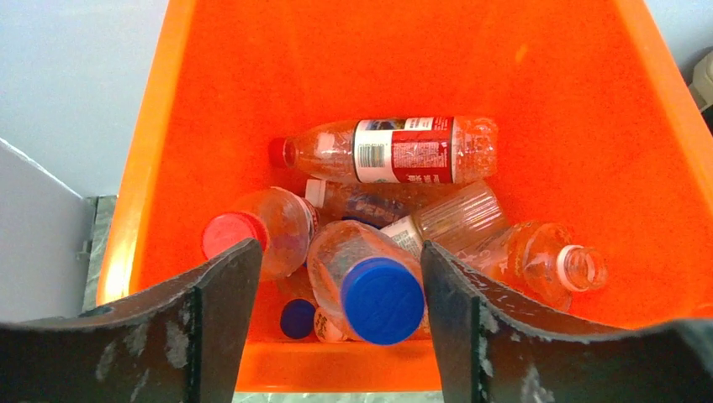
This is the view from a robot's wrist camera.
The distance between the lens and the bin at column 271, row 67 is 0.332 m.
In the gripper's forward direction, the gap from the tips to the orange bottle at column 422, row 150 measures 0.158 m.
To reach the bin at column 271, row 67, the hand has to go left.
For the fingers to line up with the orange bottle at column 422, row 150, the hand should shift 0.063 m to the right.
